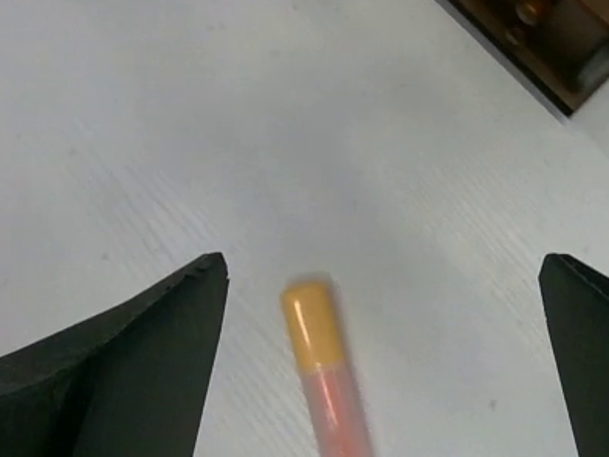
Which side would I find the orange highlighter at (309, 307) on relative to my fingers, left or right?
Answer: Going by the photo, left.
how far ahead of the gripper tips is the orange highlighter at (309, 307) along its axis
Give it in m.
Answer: 0.071 meters along the approach axis.
